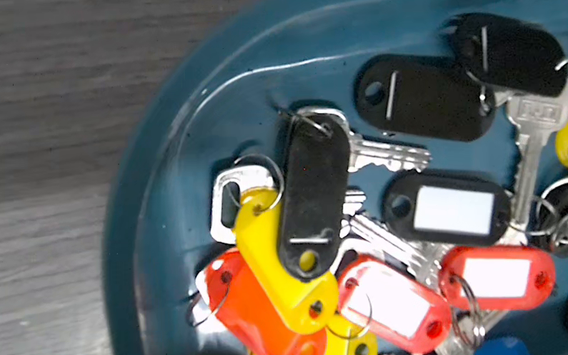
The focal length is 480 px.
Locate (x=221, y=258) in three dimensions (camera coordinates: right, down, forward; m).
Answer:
(-0.020, 0.023, 0.149)

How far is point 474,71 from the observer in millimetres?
158

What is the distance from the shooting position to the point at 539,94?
169 millimetres

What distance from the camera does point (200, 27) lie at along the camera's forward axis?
0.451 ft

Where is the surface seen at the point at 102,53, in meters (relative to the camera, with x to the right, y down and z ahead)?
(-0.052, -0.033, 0.129)

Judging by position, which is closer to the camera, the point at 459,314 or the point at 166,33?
the point at 166,33

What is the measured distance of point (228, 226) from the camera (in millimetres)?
148

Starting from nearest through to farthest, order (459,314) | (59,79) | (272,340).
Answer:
(59,79), (272,340), (459,314)

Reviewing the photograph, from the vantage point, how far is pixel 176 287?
149 mm

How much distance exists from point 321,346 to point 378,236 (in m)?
0.038

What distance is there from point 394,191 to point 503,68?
5.0 centimetres

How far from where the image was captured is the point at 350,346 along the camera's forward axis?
167 millimetres

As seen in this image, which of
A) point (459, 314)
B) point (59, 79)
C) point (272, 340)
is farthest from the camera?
point (459, 314)

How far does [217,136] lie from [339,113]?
39mm

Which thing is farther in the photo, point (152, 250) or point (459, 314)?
point (459, 314)

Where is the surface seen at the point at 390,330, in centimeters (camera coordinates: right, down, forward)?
(3.4, 4.8, 16.9)

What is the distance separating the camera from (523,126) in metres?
0.176

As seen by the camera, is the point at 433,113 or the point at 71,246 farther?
the point at 433,113

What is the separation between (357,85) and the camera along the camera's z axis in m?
0.153

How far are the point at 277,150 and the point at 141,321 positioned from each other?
2.82 inches

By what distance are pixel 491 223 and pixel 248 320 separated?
9.0 centimetres

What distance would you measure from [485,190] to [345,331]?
65mm

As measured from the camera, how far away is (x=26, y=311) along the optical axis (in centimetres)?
13.7
